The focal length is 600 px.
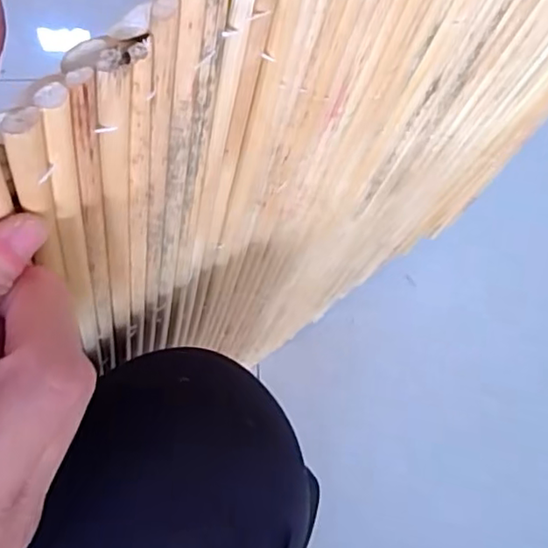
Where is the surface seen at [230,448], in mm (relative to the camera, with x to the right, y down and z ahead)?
(-19, 71, 264)

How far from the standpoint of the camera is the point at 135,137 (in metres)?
0.164

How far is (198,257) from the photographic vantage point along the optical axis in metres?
0.272

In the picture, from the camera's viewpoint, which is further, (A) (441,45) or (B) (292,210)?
(B) (292,210)

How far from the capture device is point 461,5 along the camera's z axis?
224 mm

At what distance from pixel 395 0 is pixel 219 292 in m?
0.194

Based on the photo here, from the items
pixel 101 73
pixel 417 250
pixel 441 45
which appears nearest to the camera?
pixel 101 73

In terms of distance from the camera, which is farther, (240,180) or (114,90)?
(240,180)

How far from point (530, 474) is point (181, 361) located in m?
0.555

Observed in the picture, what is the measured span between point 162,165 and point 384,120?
129 mm

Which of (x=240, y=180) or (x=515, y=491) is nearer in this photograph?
(x=240, y=180)

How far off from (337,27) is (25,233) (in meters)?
0.112

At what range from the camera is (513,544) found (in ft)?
2.204

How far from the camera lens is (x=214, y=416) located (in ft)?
0.883

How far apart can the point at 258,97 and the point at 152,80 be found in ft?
0.155

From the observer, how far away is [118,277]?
236 mm

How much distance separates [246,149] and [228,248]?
0.081 m

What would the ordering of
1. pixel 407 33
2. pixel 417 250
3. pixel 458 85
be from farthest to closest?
pixel 417 250 > pixel 458 85 > pixel 407 33

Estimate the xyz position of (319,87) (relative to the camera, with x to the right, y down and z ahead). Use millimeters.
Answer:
(16, -68, 211)

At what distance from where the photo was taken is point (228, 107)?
0.598 ft

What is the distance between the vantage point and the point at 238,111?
188 millimetres

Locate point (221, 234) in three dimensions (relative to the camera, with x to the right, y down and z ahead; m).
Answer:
(-0.024, -0.019, 0.265)

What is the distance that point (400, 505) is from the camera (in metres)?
0.675
